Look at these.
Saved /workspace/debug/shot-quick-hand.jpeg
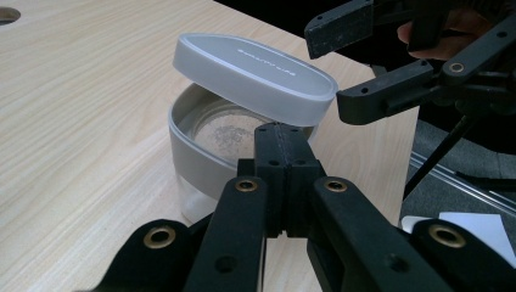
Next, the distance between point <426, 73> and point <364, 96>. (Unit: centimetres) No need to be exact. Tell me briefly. Straight-line distance, point <426, 73> to point <364, 96>: 3 cm.
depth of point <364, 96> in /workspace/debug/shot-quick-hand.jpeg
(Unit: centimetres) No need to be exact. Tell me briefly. Point <364, 96> in /workspace/debug/shot-quick-hand.jpeg lies at roughly 12 cm from the camera.
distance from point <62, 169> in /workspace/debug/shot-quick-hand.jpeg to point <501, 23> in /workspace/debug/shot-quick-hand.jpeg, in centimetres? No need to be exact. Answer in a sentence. The direct distance between point <62, 169> in /workspace/debug/shot-quick-hand.jpeg and point <501, 23> in /workspace/debug/shot-quick-hand.jpeg works out to 29 cm.
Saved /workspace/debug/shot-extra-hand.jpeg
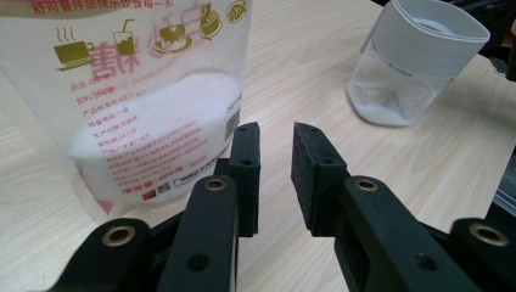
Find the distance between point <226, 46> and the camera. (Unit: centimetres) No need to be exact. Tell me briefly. Point <226, 46> lies at roughly 14 cm from the camera.
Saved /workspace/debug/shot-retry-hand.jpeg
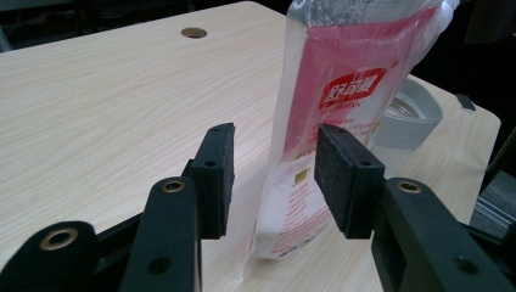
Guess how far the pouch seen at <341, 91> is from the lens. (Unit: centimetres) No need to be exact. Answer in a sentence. The range from the camera to the pouch seen at <341, 91> is 11 cm.
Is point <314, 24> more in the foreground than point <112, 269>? no
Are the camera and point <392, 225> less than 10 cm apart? yes
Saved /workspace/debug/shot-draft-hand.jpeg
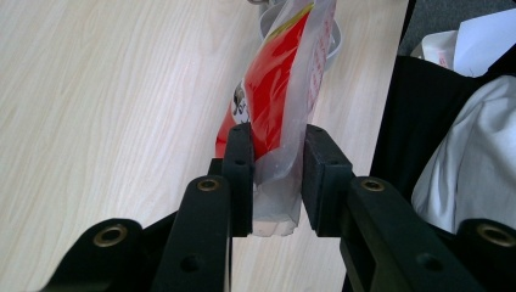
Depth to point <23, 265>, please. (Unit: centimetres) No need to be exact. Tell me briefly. The distance from the camera to point <23, 265> is 32 cm.
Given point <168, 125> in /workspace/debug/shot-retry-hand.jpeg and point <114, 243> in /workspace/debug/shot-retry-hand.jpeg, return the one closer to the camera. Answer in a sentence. In the depth comparison of point <168, 125> in /workspace/debug/shot-retry-hand.jpeg and point <114, 243> in /workspace/debug/shot-retry-hand.jpeg, the closer one is point <114, 243> in /workspace/debug/shot-retry-hand.jpeg.
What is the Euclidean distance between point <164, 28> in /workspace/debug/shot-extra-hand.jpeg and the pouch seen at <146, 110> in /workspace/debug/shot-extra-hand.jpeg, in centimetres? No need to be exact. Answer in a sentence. Point <164, 28> in /workspace/debug/shot-extra-hand.jpeg and the pouch seen at <146, 110> in /workspace/debug/shot-extra-hand.jpeg sit about 4 cm from each other.
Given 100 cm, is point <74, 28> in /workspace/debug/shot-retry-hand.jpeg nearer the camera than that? no
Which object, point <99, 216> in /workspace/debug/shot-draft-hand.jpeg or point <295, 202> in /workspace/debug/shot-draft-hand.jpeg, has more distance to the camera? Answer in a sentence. Of the two, point <99, 216> in /workspace/debug/shot-draft-hand.jpeg and point <295, 202> in /workspace/debug/shot-draft-hand.jpeg, the farther is point <99, 216> in /workspace/debug/shot-draft-hand.jpeg.
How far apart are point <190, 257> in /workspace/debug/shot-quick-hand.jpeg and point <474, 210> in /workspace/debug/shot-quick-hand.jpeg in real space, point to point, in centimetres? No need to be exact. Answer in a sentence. In the real scene, point <190, 257> in /workspace/debug/shot-quick-hand.jpeg and point <474, 210> in /workspace/debug/shot-quick-hand.jpeg are separated by 136 cm, point to point.
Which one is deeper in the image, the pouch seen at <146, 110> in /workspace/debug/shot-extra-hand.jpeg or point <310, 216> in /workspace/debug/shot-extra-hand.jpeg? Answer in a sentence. Between point <310, 216> in /workspace/debug/shot-extra-hand.jpeg and the pouch seen at <146, 110> in /workspace/debug/shot-extra-hand.jpeg, the object deeper in the scene is the pouch seen at <146, 110> in /workspace/debug/shot-extra-hand.jpeg.
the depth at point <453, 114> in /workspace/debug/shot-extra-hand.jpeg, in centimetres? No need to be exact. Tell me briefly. The camera is separated from point <453, 114> in /workspace/debug/shot-extra-hand.jpeg by 32 cm.
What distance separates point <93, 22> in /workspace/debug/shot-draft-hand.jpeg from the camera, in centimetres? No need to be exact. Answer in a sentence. In camera coordinates, point <93, 22> in /workspace/debug/shot-draft-hand.jpeg has a depth of 38 cm.
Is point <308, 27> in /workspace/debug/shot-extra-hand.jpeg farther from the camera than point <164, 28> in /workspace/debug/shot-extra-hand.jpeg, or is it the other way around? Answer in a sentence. Comparing how far point <308, 27> in /workspace/debug/shot-extra-hand.jpeg and point <164, 28> in /workspace/debug/shot-extra-hand.jpeg are from the camera, the farther is point <308, 27> in /workspace/debug/shot-extra-hand.jpeg.
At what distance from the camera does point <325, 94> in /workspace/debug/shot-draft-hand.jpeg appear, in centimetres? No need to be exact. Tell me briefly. Measured from the camera, point <325, 94> in /workspace/debug/shot-draft-hand.jpeg is 35 cm away.
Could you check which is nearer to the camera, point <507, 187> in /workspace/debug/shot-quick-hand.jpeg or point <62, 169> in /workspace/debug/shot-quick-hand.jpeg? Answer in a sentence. In the comparison between point <507, 187> in /workspace/debug/shot-quick-hand.jpeg and point <62, 169> in /workspace/debug/shot-quick-hand.jpeg, the closer to the camera is point <62, 169> in /workspace/debug/shot-quick-hand.jpeg.
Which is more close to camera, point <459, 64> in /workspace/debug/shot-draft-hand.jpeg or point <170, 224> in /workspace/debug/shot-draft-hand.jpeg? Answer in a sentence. Out of point <459, 64> in /workspace/debug/shot-draft-hand.jpeg and point <170, 224> in /workspace/debug/shot-draft-hand.jpeg, closest to the camera is point <170, 224> in /workspace/debug/shot-draft-hand.jpeg.
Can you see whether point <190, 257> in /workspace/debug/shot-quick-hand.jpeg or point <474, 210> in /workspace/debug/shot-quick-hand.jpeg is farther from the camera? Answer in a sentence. Ranking point <190, 257> in /workspace/debug/shot-quick-hand.jpeg and point <474, 210> in /workspace/debug/shot-quick-hand.jpeg by depth, the farther comes out as point <474, 210> in /workspace/debug/shot-quick-hand.jpeg.
